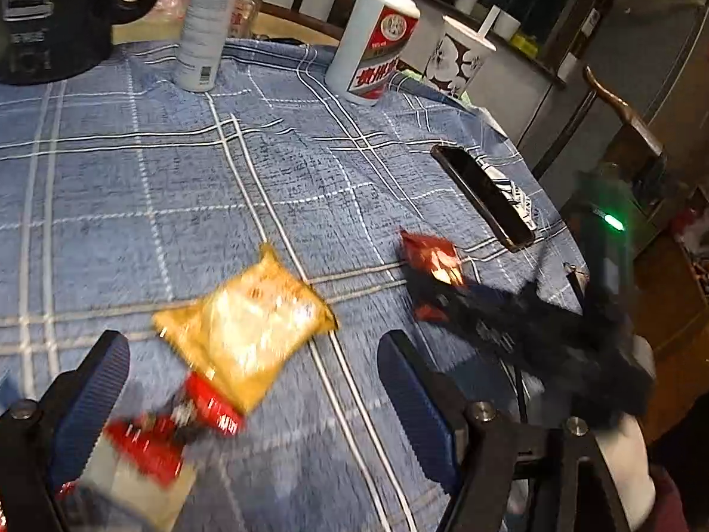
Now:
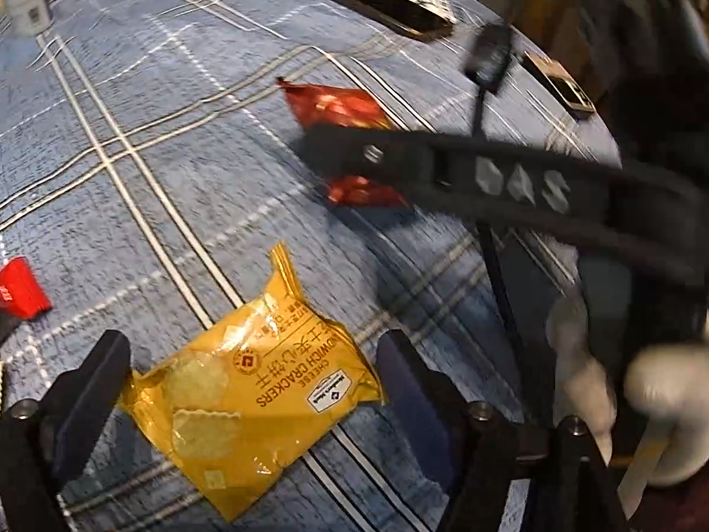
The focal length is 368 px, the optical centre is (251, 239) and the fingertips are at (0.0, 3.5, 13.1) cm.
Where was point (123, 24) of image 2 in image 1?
[304, 144]
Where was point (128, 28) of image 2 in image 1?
[311, 154]
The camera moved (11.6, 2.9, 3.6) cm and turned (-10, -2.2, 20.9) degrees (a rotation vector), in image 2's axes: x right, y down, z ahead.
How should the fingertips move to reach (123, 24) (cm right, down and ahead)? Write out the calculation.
In image 1: (304, 144)
Lens distortion: too large to triangulate
Depth ~ 25.6 cm
Right of the camera ~ -10.6 cm
Down from the camera ~ -17.9 cm
From the fingertips = (right, down, depth) - fingertips = (-10.6, -17.9, 25.6) - (0.0, 3.5, 13.1) = (-10.6, -21.4, 12.5) cm
Would closing now pinch that exact spot? no
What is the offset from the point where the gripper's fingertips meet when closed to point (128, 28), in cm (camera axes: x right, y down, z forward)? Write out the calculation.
In image 1: (311, 154)
Lens distortion: too large to triangulate
Depth ~ 24.9 cm
Right of the camera ~ -9.9 cm
Down from the camera ~ -16.9 cm
From the fingertips = (right, down, depth) - fingertips = (-9.9, -16.9, 24.9) - (0.0, 3.5, 13.1) = (-9.9, -20.4, 11.8) cm
Would closing now pinch that exact spot? no
